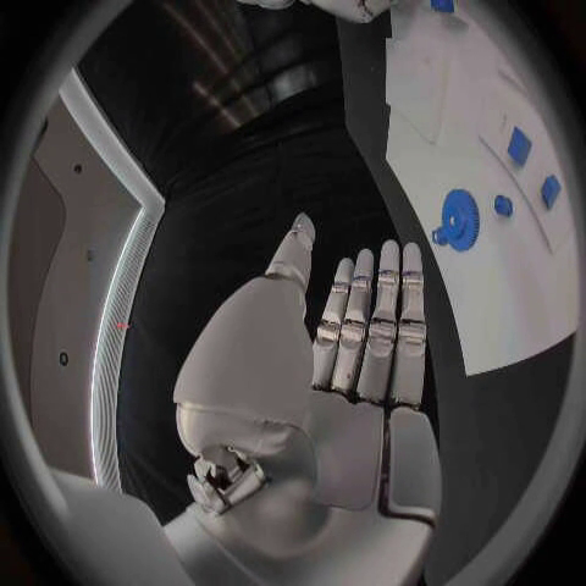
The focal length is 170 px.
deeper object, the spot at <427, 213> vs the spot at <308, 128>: the spot at <308, 128>
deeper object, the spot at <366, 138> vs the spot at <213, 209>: the spot at <213, 209>
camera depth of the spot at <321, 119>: 90.2 cm
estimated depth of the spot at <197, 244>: 98.5 cm
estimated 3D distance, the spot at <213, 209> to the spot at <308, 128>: 82.3 cm
